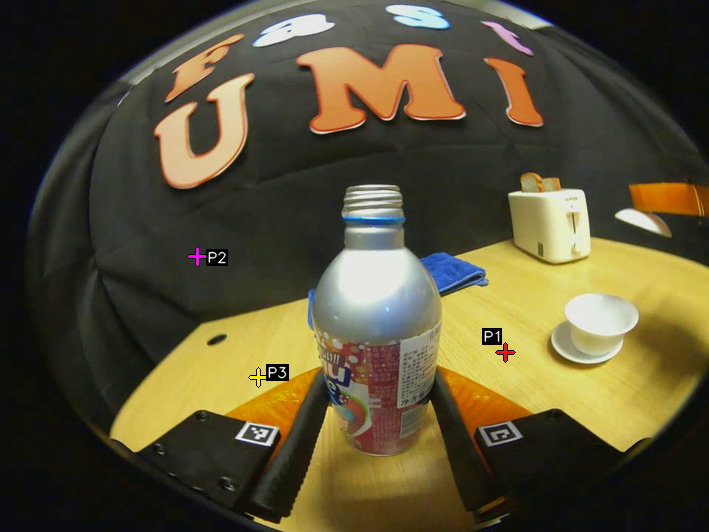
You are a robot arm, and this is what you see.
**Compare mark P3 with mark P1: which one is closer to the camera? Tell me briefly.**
The closer one is mark P1.

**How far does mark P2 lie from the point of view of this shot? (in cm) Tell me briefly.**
47.1 centimeters.

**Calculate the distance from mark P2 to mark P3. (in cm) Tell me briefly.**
It comes to 36.4 centimeters.

